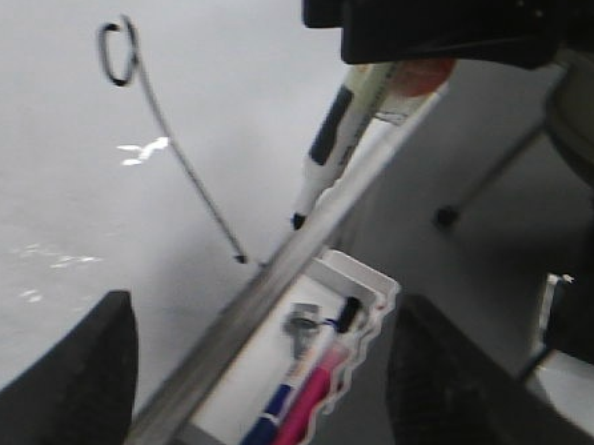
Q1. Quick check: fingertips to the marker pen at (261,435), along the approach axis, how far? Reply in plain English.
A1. Close to 26.0 centimetres.

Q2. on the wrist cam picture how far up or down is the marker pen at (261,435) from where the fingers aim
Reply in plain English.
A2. Nudge it 27.0 centimetres down.

